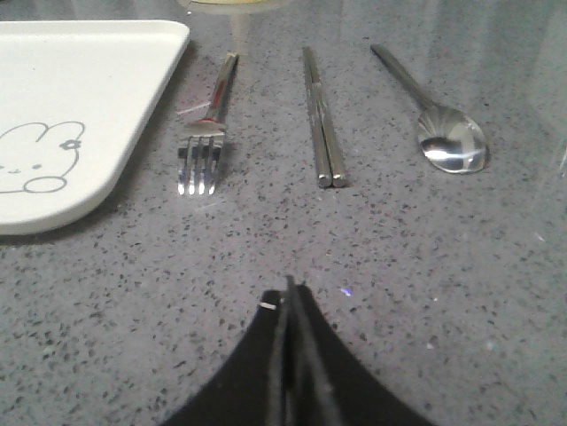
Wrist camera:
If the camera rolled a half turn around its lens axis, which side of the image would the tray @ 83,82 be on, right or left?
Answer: right
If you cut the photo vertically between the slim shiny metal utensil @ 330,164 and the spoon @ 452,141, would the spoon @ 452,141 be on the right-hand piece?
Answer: yes
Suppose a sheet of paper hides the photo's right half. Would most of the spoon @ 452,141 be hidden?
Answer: yes
